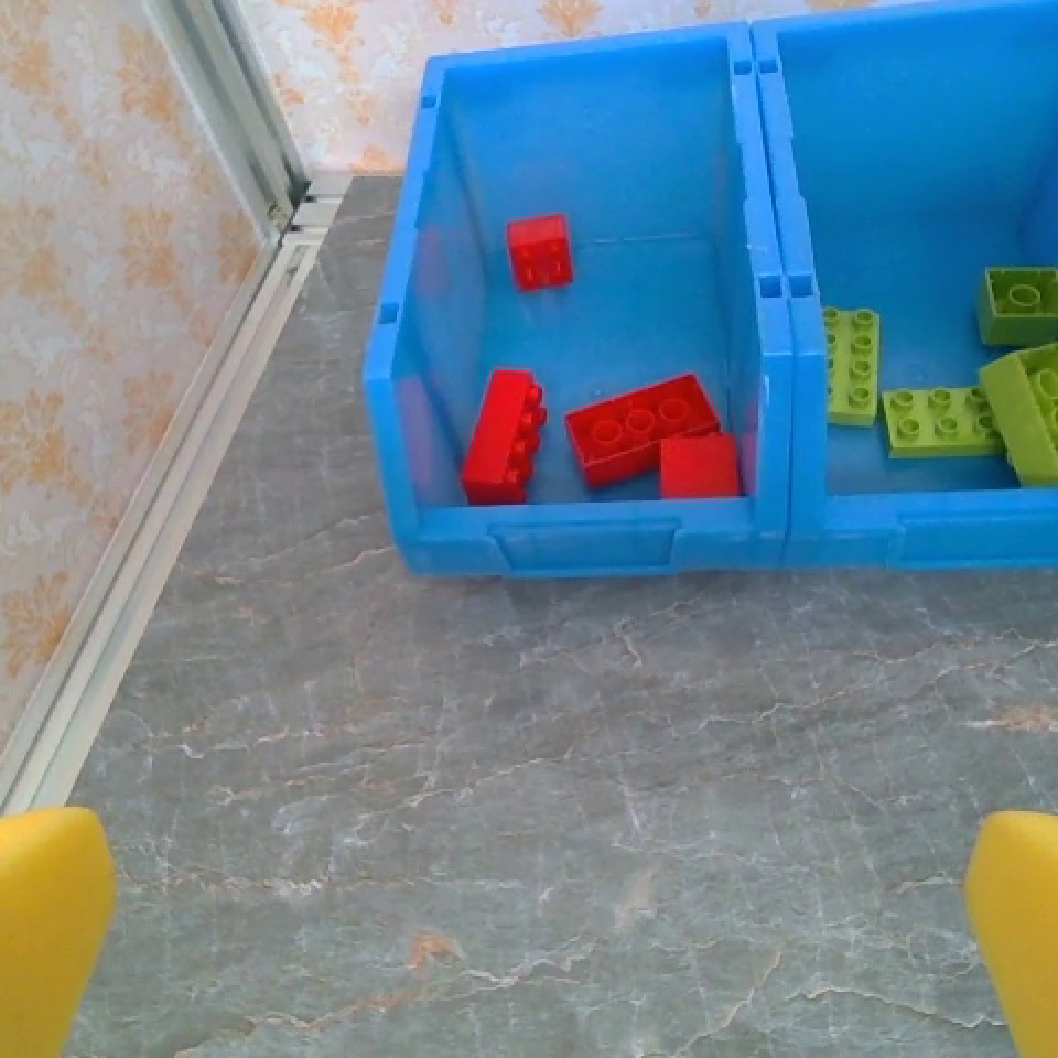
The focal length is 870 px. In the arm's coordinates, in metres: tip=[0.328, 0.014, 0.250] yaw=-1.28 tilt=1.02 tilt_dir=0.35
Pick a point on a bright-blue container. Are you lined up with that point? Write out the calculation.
Bright-blue container: pixel (761, 175)
Where the gripper would land, going straight down: (618, 1009)
Gap right in the picture ≈ 0.075 m
Gap up in the picture ≈ 0.278 m
Picture right, in the arm's axes = (cos(yaw), sin(yaw)) = (cos(-1.28), sin(-1.28)) = (0.287, -0.958)
Picture up, in the arm's axes = (-sin(yaw), cos(yaw)) = (0.958, 0.287)
Move = gap right × picture right + gap up × picture up = 0.075 × (0.287, -0.958) + 0.278 × (0.958, 0.287) = (0.288, 0.008) m
Goal = tip + move = (0.328, 0.014) + (0.288, 0.008) = (0.616, 0.022) m
Distance to move = √(0.288² + 0.008²) = 0.288 m
Lined up (within 0.02 m)? 0.288 ≥ 0.02, so no
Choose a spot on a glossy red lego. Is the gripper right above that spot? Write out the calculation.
Glossy red lego: pixel (618, 435)
Where the gripper would land, going straight down: (618, 1009)
Gap right in the picture ≈ 0.013 m
Gap up in the picture ≈ 0.227 m
Picture right, in the arm's axes = (cos(yaw), sin(yaw)) = (cos(-1.28), sin(-1.28)) = (0.287, -0.958)
Picture up, in the arm's axes = (-sin(yaw), cos(yaw)) = (0.958, 0.287)
Move = gap right × picture right + gap up × picture up = 0.013 × (0.287, -0.958) + 0.227 × (0.958, 0.287) = (0.221, 0.053) m
Goal = tip + move = (0.328, 0.014) + (0.221, 0.053) = (0.549, 0.067) m
Distance to move = √(0.221² + 0.053²) = 0.227 m
Lined up (within 0.02 m)? 0.227 ≥ 0.02, so no
